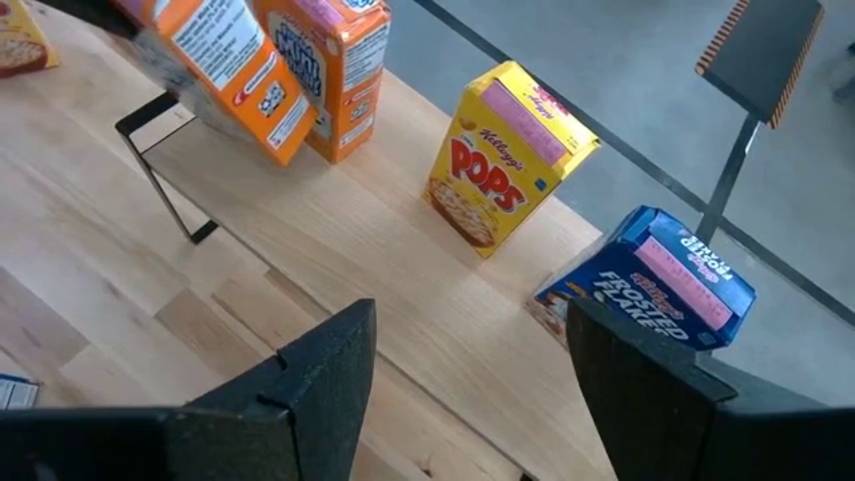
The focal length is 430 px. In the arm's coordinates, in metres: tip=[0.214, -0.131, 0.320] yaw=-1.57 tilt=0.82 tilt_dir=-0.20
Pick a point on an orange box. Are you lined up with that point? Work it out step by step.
Orange box: pixel (203, 48)
Where the gripper would land, going straight down: (390, 393)
Offset right in the image ≈ -0.103 m
Offset up in the image ≈ 0.122 m
Image right, in the arm's axes = (cos(yaw), sin(yaw)) = (cos(-1.57), sin(-1.57)) = (0.001, -1.000)
Image up, in the arm's axes = (-sin(yaw), cos(yaw)) = (1.000, 0.001)
Move = offset right × image right + offset up × image up = -0.103 × (0.001, -1.000) + 0.122 × (1.000, 0.001) = (0.122, 0.103) m
Goal = tip + move = (0.214, -0.131) + (0.122, 0.103) = (0.336, -0.028) m
Length of the move = √(0.122² + 0.103²) = 0.160 m
Lined up (within 0.02 m)? 0.160 ≥ 0.02, so no
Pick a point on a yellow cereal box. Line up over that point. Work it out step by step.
Yellow cereal box: pixel (517, 142)
Where the gripper would land, going straight down: (390, 393)
Offset right in the image ≈ 0.050 m
Offset up in the image ≈ 0.119 m
Image right, in the arm's axes = (cos(yaw), sin(yaw)) = (cos(-1.57), sin(-1.57)) = (0.001, -1.000)
Image up, in the arm's axes = (-sin(yaw), cos(yaw)) = (1.000, 0.001)
Move = offset right × image right + offset up × image up = 0.050 × (0.001, -1.000) + 0.119 × (1.000, 0.001) = (0.119, -0.050) m
Goal = tip + move = (0.214, -0.131) + (0.119, -0.050) = (0.333, -0.181) m
Length of the move = √(0.119² + (-0.050)²) = 0.129 m
Lined up before the move (within 0.02 m)? 0.129 ≥ 0.02, so no
